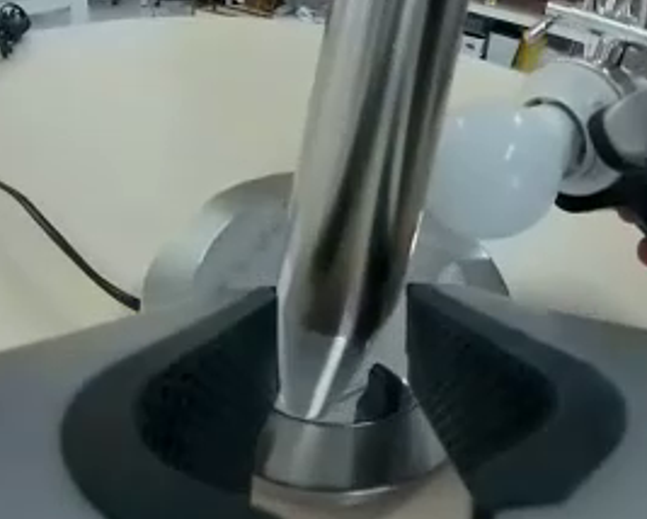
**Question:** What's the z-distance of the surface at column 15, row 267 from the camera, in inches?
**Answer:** 6.6in

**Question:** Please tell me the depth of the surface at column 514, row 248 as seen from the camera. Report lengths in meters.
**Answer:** 0.220m

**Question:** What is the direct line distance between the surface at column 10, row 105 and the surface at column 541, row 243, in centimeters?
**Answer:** 44.6cm

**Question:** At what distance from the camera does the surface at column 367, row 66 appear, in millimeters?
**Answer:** 76mm

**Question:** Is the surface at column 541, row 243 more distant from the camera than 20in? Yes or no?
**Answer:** no

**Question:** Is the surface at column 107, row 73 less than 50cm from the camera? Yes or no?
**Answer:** yes

